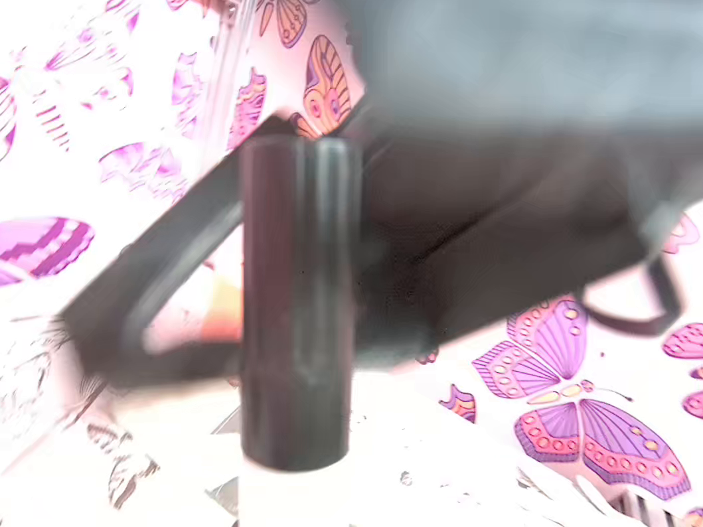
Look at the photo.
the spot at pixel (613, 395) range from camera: 598 mm
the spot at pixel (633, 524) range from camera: 546 mm
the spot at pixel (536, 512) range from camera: 506 mm
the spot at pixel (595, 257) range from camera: 85 mm
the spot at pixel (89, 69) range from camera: 523 mm
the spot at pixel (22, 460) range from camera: 319 mm
